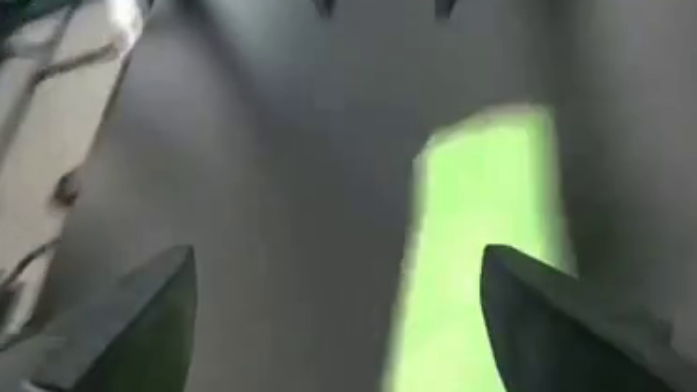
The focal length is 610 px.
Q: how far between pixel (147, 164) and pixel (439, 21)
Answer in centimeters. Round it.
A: Approx. 24 cm
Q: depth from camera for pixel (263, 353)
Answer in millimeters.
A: Approx. 327 mm
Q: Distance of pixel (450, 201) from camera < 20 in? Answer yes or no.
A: Yes
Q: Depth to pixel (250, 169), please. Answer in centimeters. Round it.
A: Approx. 40 cm
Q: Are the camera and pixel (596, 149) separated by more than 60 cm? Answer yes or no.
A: No
